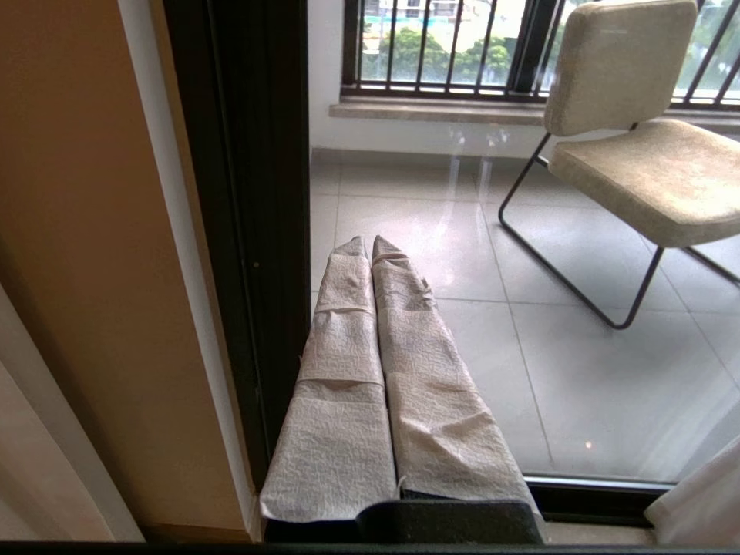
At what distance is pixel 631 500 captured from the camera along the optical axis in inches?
44.98

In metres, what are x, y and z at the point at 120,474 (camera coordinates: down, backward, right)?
(0.310, -0.756, -0.391)

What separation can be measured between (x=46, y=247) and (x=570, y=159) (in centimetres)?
144.8

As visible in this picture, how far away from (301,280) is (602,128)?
4.390 ft

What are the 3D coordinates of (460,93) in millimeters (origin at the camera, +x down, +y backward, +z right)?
(-687, -1946, 338)

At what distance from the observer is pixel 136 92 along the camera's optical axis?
38.2 cm

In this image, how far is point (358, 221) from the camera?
1.764 metres

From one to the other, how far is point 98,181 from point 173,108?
0.319 ft

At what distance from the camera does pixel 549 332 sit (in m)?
1.503

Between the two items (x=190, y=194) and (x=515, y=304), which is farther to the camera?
(x=515, y=304)

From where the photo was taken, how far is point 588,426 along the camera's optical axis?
4.272 ft

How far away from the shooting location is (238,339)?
69.2cm

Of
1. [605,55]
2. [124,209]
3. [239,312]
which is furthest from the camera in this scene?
[605,55]

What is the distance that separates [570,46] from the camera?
147.6cm

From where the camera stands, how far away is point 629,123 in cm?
170.0

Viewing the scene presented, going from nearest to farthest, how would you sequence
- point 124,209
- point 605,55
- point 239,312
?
point 124,209 → point 239,312 → point 605,55

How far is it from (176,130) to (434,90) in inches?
63.77

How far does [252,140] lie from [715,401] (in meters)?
1.413

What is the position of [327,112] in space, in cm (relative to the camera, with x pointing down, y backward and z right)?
(-60.0, -186.3, -15.4)

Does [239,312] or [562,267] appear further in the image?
[562,267]

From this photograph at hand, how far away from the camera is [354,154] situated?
6.533 feet

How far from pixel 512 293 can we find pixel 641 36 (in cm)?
81.9

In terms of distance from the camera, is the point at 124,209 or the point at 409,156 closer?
the point at 124,209
